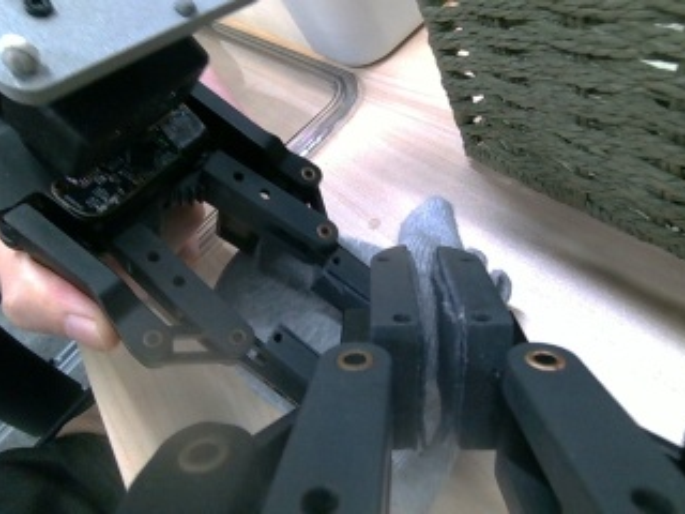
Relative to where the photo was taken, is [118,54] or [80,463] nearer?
[118,54]

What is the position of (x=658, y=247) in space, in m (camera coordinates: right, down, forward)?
(0.106, -0.003, 0.147)

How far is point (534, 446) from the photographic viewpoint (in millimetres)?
59

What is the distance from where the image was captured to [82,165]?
0.13 metres

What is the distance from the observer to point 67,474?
285 mm

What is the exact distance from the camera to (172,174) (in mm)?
154

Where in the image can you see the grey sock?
[431, 230]

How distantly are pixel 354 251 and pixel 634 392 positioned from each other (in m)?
0.11

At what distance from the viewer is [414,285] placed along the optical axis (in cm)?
8.8

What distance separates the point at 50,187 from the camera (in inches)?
5.31

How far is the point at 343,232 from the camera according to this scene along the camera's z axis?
217mm

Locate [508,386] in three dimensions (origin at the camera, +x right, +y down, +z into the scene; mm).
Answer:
(25, 20, 68)

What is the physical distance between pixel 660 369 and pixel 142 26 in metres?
0.16

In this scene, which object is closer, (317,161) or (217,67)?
(317,161)

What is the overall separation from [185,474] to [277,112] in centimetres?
27.0

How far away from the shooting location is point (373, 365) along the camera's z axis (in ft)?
0.22

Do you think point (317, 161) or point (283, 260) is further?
point (317, 161)

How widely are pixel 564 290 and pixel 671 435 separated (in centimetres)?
5.3
